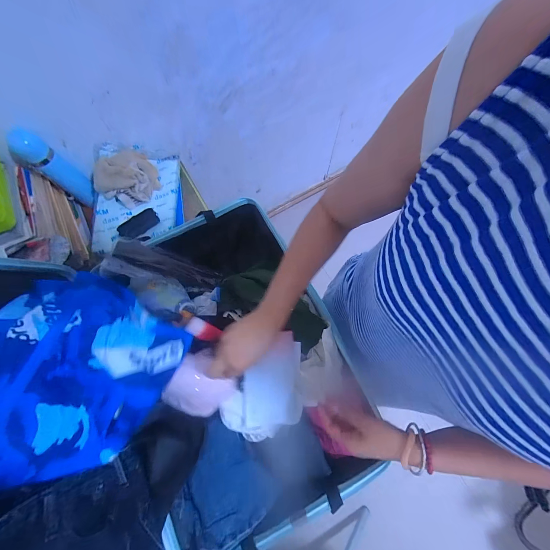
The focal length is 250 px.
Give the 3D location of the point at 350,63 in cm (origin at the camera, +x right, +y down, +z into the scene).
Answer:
(27.2, -76.2, 91.5)

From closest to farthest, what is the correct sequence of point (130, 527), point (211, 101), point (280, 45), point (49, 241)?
point (130, 527) < point (49, 241) < point (280, 45) < point (211, 101)

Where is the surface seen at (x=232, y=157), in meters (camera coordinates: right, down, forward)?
(-0.178, -0.485, 1.052)

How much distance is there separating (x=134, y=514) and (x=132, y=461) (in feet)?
0.266

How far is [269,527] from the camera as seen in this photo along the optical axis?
0.456 m

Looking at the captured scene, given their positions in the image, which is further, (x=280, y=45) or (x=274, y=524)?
(x=280, y=45)

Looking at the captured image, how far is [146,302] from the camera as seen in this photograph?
56.7 cm

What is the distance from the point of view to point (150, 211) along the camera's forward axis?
2.342ft

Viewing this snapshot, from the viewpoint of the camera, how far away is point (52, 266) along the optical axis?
1.638ft

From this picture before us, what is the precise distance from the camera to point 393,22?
34.85 inches

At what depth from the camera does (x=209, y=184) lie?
3.640 ft

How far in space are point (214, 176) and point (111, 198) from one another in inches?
18.24

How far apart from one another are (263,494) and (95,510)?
283mm

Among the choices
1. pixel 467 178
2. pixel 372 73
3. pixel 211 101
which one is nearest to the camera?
pixel 467 178

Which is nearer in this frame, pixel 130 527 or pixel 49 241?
pixel 130 527

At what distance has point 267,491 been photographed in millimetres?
494

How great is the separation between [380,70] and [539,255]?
4.132 feet

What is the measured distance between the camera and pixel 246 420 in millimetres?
485

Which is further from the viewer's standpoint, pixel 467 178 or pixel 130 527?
pixel 130 527

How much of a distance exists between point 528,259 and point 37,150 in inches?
35.31

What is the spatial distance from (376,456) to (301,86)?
1.046 m

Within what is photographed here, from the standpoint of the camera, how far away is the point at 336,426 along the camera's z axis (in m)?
0.409

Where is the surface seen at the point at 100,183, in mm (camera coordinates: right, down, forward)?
(-473, -247, 687)
